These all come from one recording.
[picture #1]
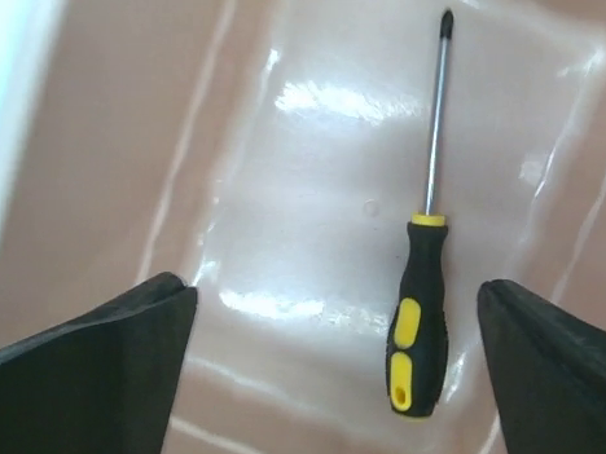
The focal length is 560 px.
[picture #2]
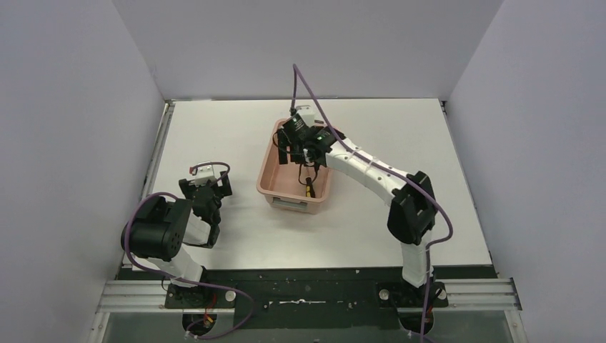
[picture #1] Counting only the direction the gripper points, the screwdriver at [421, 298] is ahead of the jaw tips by 6.6 centimeters.
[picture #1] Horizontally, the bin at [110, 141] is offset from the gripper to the left.
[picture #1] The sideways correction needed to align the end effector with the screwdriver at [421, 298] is 4.1 centimeters to the right.
